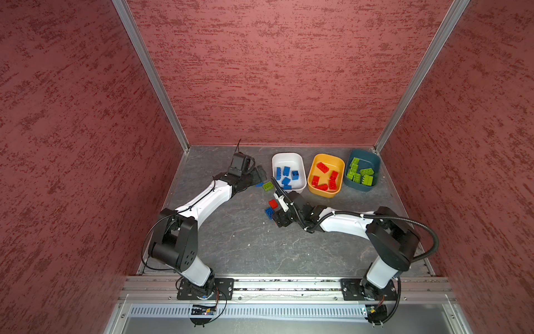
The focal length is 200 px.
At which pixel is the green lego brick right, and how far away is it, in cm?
(355, 165), 111.3 cm
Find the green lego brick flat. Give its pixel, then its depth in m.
(367, 171), 1.098 m
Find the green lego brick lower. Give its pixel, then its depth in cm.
(353, 169), 108.1 cm
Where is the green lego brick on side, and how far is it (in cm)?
(367, 180), 104.4 cm
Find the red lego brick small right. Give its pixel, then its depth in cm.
(321, 166), 112.1 cm
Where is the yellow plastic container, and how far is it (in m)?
(326, 175), 1.097 m
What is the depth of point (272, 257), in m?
0.83
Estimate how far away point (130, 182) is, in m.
0.78
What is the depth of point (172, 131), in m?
1.15
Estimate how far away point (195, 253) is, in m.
0.49
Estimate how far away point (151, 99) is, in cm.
93.4
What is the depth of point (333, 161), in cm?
112.7
